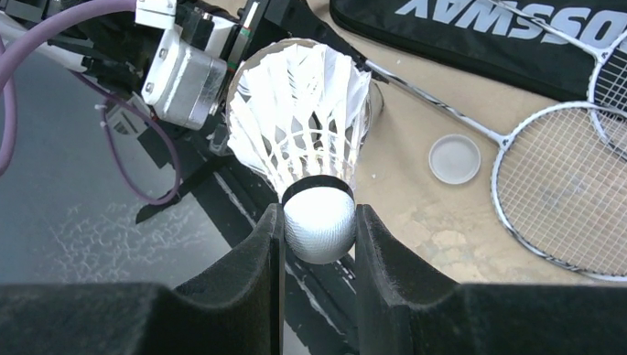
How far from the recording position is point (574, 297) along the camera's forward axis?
0.108 feet

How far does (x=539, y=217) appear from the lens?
498 millimetres

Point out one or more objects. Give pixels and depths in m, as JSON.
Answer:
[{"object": "white shuttlecock", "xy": [297, 119], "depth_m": 0.158}]

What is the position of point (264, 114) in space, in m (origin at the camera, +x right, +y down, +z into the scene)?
(-0.020, -0.026, 0.166)

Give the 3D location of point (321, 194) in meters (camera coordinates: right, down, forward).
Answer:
(0.003, 0.006, 0.134)

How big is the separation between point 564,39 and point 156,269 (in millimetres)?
653

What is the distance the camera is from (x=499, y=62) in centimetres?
51.7

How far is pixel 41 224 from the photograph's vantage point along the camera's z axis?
65.6 cm

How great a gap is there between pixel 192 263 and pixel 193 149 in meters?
0.170

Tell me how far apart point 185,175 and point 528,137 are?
1.594 ft

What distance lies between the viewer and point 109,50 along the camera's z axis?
31.6cm

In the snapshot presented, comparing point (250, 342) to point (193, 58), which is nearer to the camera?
point (250, 342)

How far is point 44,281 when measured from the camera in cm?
64.7

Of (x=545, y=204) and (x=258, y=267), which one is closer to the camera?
(x=258, y=267)

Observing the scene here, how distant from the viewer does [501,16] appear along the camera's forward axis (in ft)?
1.713

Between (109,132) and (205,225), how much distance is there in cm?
22.3

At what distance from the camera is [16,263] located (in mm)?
662

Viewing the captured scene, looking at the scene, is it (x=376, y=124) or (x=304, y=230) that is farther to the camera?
(x=376, y=124)
